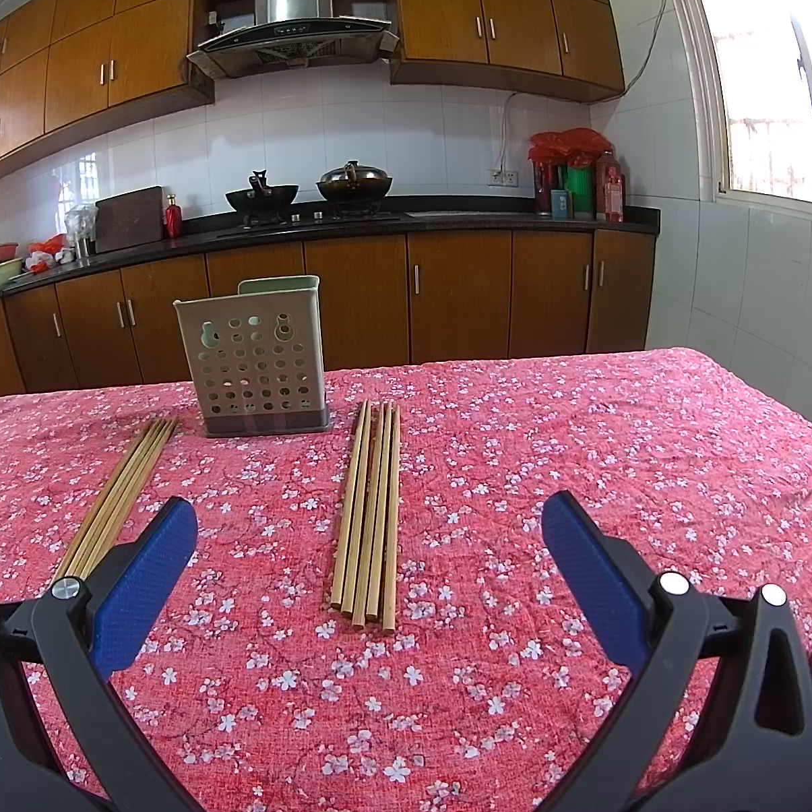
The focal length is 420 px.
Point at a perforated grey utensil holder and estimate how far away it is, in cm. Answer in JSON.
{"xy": [253, 346], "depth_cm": 37.0}
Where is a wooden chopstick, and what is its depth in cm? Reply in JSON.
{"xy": [365, 407], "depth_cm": 44.5}
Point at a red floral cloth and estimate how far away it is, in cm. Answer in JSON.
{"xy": [275, 708], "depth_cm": 15.6}
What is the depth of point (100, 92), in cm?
126.4
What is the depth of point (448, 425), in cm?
41.0
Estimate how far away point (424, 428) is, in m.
0.41
